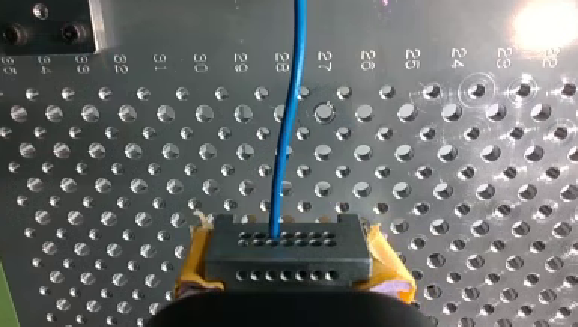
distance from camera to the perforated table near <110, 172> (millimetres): 244
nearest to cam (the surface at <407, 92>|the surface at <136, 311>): surface at <407, 92>
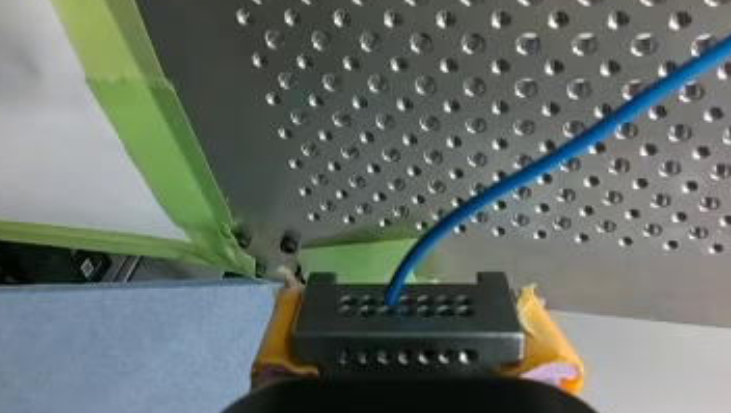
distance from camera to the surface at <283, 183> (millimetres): 330
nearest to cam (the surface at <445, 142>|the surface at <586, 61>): surface at <586, 61>
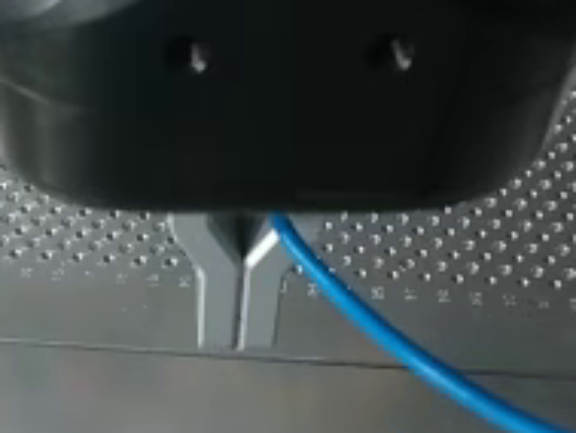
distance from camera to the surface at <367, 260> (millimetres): 602
